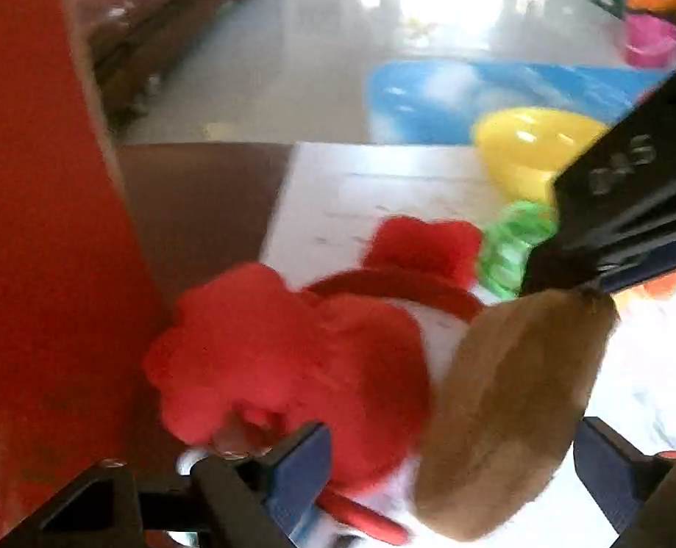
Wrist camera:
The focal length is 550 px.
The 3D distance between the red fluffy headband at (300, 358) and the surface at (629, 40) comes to 69 inches.
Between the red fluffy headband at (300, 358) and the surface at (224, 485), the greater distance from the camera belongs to the red fluffy headband at (300, 358).
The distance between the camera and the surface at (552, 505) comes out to 8 inches.
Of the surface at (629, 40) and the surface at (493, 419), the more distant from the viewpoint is the surface at (629, 40).
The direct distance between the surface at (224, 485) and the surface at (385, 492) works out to 6 inches.
